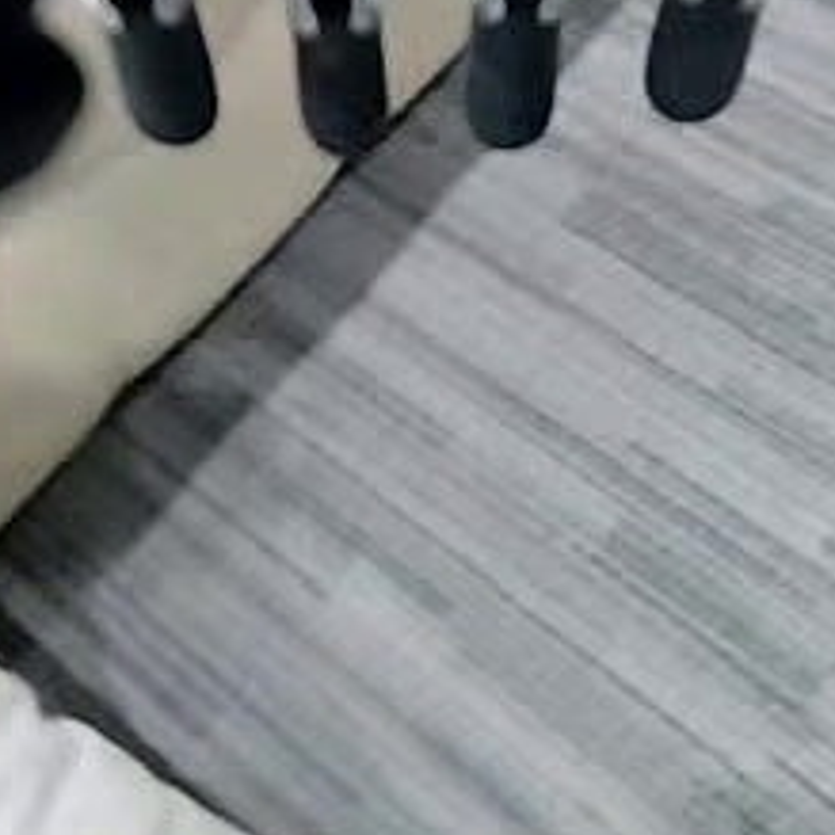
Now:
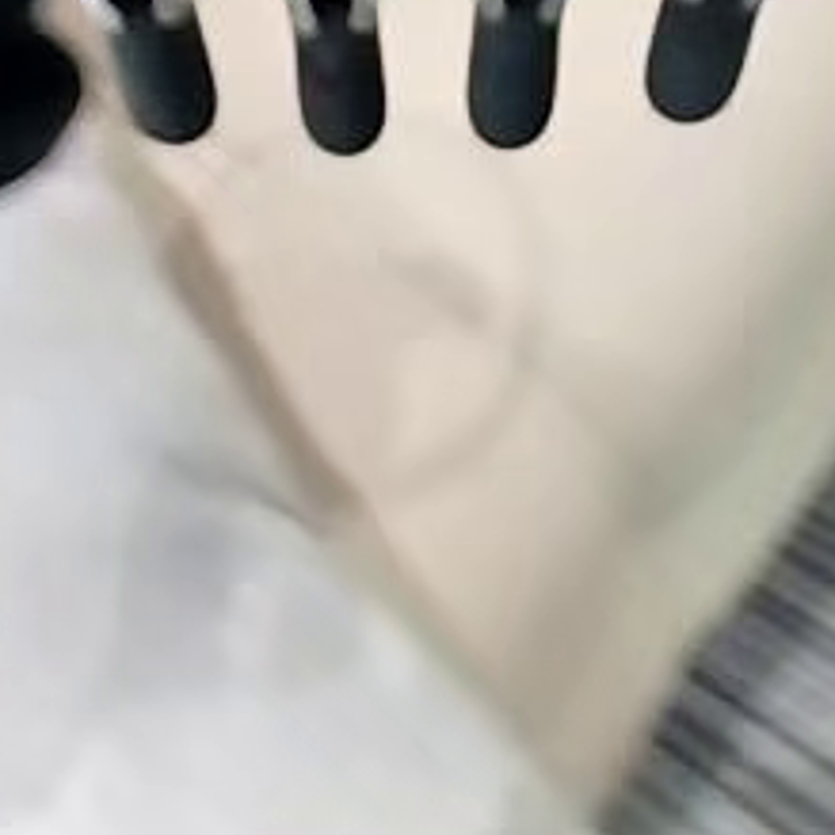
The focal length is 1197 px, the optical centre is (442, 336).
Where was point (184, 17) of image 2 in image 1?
on the gripper
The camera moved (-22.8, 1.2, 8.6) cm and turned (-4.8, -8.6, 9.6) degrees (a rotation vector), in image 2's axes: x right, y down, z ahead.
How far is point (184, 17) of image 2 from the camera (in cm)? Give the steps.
Match in image 1: it moves with the camera, so can't triangulate
Depth ≈ 15.5 cm
